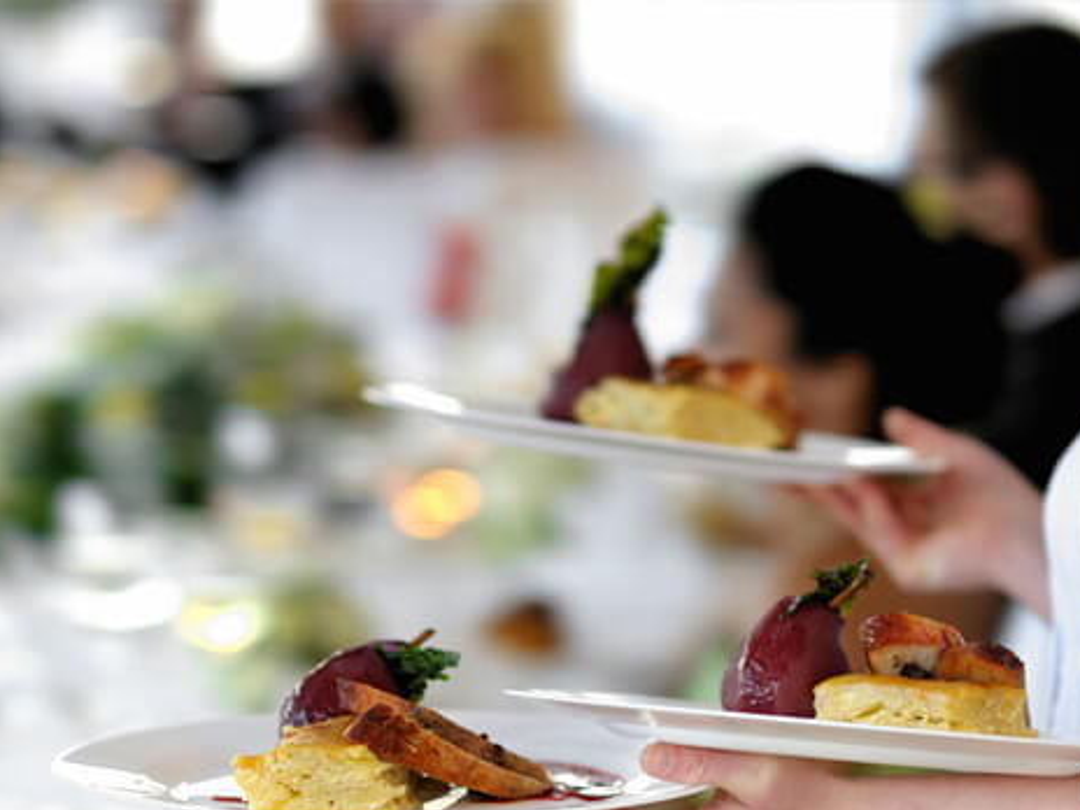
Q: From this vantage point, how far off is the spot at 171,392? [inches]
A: 127.2
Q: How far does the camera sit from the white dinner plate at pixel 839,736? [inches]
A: 43.4
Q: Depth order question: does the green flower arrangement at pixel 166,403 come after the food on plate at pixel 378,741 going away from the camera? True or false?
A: True.
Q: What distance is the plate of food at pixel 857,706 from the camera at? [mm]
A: 1182
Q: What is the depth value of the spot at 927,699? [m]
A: 1.180
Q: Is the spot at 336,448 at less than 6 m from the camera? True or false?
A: True.
